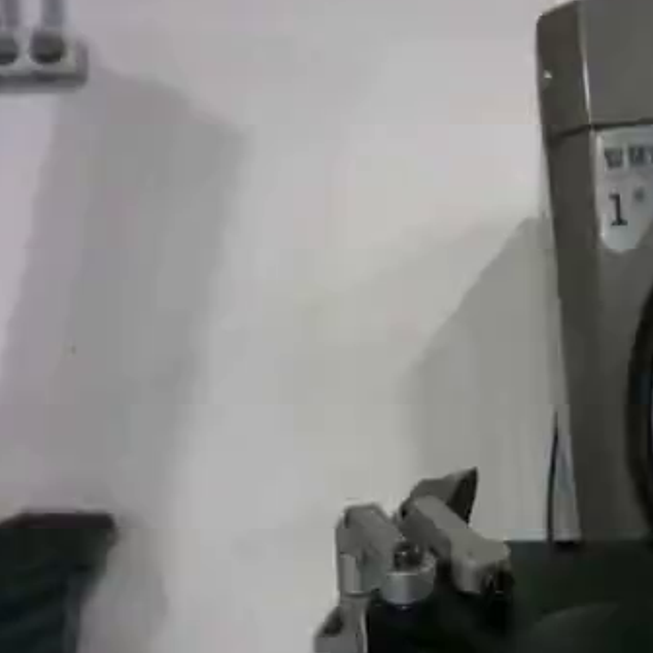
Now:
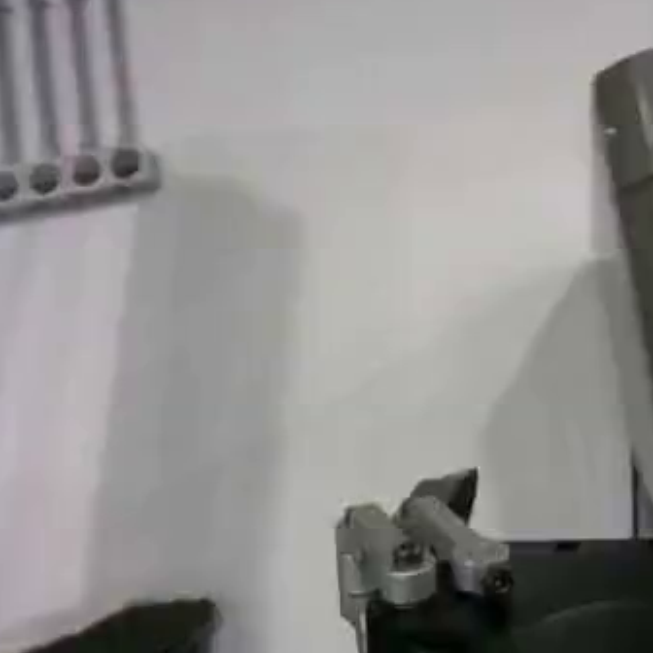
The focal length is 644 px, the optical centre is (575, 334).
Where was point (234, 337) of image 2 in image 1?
[157, 249]
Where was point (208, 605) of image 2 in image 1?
[109, 520]
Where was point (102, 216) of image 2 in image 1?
[16, 102]
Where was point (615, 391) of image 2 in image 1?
[546, 347]
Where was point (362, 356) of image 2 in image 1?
[292, 284]
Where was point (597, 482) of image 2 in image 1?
[518, 435]
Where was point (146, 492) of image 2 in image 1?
[48, 400]
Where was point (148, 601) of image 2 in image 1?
[44, 510]
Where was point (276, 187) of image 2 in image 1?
[216, 97]
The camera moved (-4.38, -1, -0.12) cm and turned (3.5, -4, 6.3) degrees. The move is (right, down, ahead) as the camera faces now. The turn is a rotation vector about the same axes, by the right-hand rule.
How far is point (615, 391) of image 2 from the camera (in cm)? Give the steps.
Match in image 1: (546, 347)
Lens distortion: small
Without the rotation = (546, 347) rotated by (-3.5, 4, -6.3) degrees = (595, 387)
Shift in x = 595 - 615 = -20 px
Pixels from centre = 595 - 575 = 20 px
Depth = (focal length * move right - pixels from centre * move ahead) / shift = (644 * (-4.38) - 20 * (-0.12)) / (-20) = (-2820.72 - (-2.4)) / (-20) = -2818.32 / (-20) = 140.9 cm
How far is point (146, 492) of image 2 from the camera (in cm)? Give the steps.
Match in image 1: (48, 400)
Lens distortion: small
Without the rotation = (48, 400) rotated by (-3.5, 4, -6.3) degrees = (126, 488)
Shift in x = 126 - 146 = -20 px
Pixels from centre = 126 - 575 = -449 px
Depth = (focal length * move right - pixels from centre * move ahead) / shift = (644 * (-4.38) - (-449) * (-0.12)) / (-20) = (-2820.72 - 53.88) / (-20) = -2874.6 / (-20) = 143.7 cm
